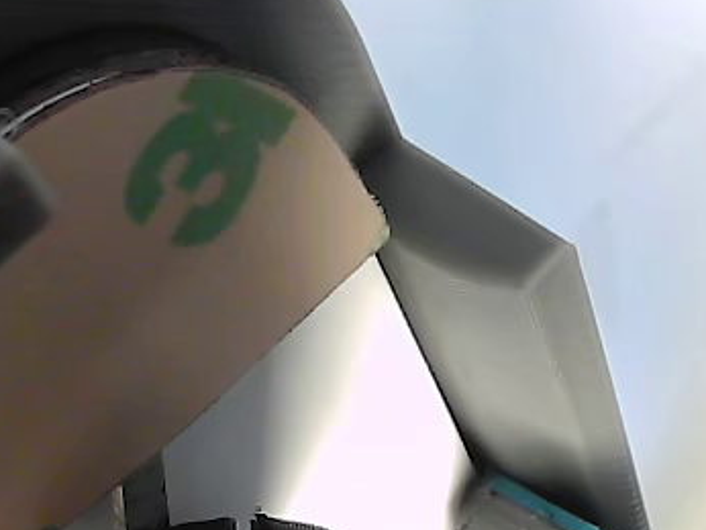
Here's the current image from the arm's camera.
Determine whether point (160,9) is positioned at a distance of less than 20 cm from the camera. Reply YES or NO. YES
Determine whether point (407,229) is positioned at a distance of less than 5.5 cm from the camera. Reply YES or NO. NO
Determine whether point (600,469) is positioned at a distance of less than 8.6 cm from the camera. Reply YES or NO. NO
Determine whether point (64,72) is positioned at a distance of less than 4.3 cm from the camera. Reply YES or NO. NO
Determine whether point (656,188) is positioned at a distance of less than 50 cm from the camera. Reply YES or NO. YES
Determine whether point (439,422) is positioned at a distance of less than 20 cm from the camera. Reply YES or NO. YES
